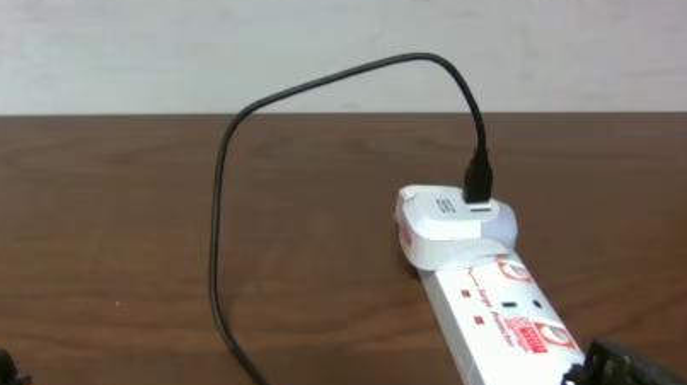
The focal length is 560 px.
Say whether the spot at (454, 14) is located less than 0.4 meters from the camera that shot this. No.
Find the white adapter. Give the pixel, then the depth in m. (450, 225), 0.345 meters
